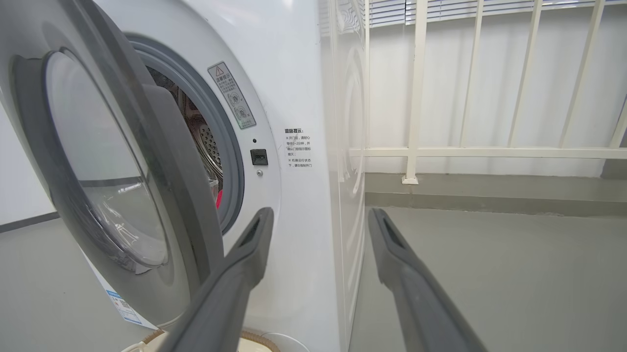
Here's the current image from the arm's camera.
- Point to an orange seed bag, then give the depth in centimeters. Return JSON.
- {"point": null, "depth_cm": null}
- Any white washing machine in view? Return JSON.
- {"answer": true}
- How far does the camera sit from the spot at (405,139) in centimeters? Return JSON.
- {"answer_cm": 106.6}
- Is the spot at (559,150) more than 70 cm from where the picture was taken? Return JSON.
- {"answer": true}
